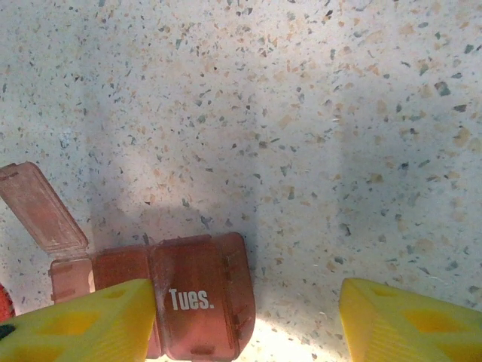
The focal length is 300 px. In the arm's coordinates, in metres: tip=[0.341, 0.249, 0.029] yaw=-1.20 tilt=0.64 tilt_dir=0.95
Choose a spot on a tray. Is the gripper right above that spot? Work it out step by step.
Tray: pixel (199, 294)
Spot straight below the gripper: (250, 290)
Error right in the picture ~ -0.015 m
Error up in the picture ~ 0.000 m
Picture right, in the arm's axes = (cos(yaw), sin(yaw)) = (cos(-1.20), sin(-1.20)) = (0.362, -0.932)
Picture up, in the arm's axes = (-sin(yaw), cos(yaw)) = (0.932, 0.362)
Move = error right * picture right + error up * picture up = -0.015 * (0.362, -0.932) + 0.000 * (0.932, 0.362) = (-0.005, 0.014) m
Target = tip + move = (0.341, 0.249) + (-0.005, 0.014) = (0.336, 0.263) m
Distance to move = sqrt((-0.005)**2 + 0.014**2) = 0.015 m
Lined up (within 0.02 m)? 0.015 < 0.02, so yes
